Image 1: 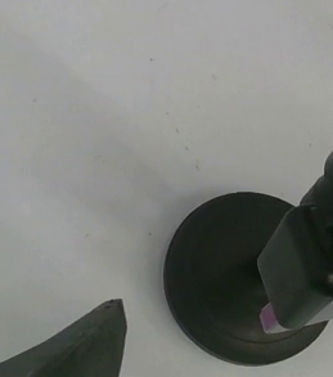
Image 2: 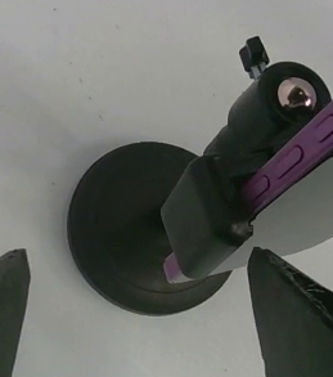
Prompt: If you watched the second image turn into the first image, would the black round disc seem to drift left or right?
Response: Right.

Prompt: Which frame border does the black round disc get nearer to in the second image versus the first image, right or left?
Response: Left.

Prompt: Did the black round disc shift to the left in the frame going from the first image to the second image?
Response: Yes.

